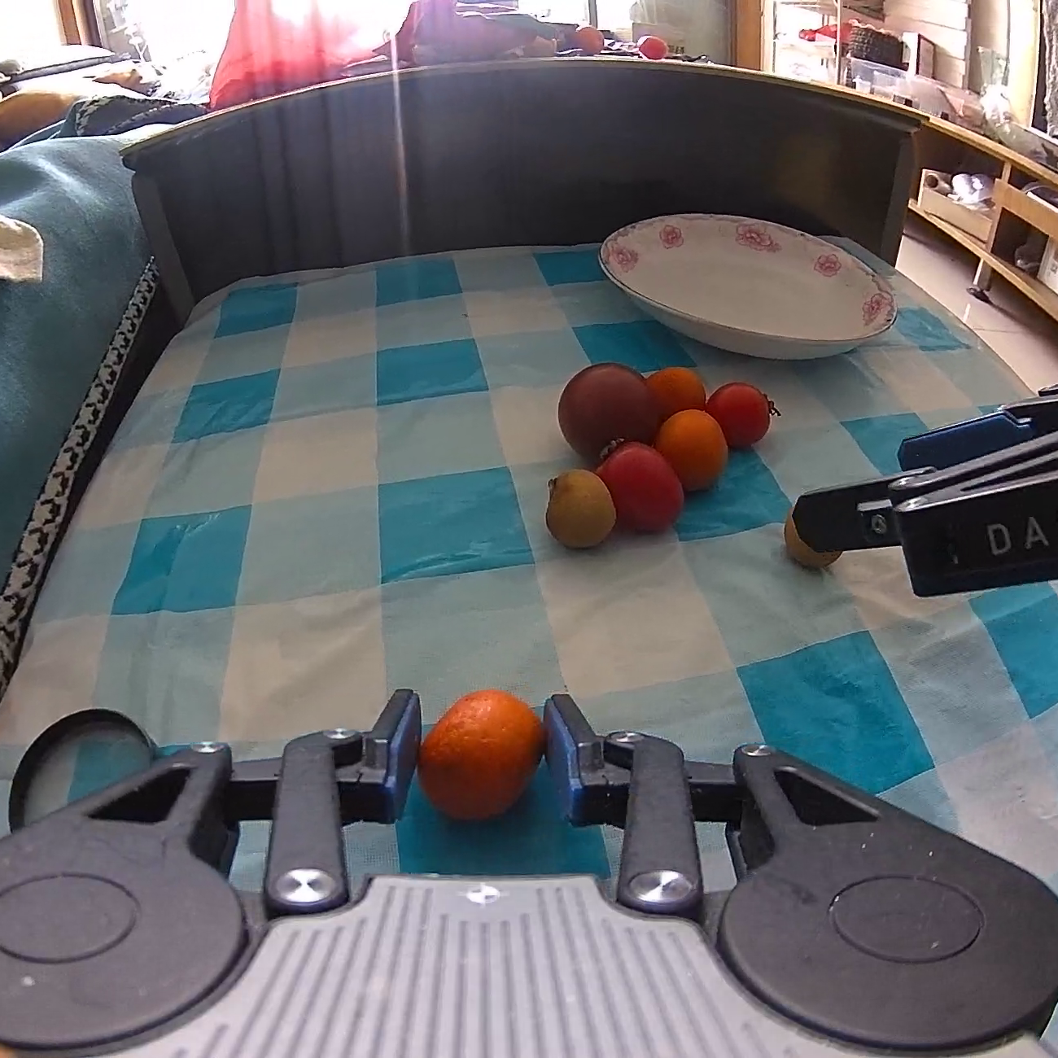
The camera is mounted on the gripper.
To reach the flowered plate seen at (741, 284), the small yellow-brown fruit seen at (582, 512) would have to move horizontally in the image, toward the right.
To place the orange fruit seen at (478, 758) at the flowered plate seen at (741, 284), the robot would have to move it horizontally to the right in the image.
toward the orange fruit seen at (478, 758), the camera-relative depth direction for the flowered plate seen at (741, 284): closer
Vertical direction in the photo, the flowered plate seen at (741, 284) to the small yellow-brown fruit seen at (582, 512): down.
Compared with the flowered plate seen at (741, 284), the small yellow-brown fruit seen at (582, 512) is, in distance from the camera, closer.
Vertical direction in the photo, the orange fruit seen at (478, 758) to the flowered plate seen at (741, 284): up.
